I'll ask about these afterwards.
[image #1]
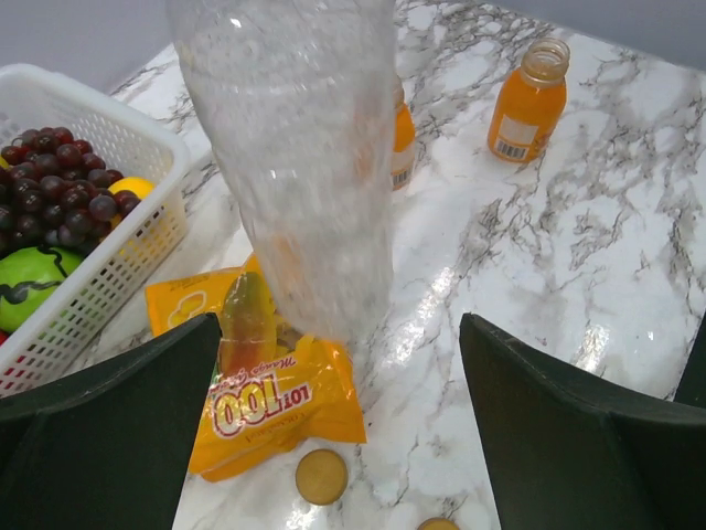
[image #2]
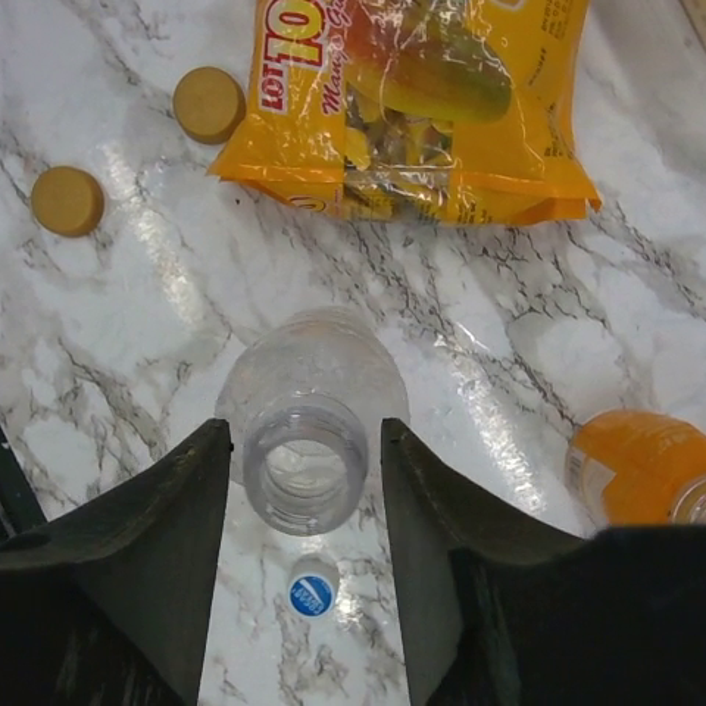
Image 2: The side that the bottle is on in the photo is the right.
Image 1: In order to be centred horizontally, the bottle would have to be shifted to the left.
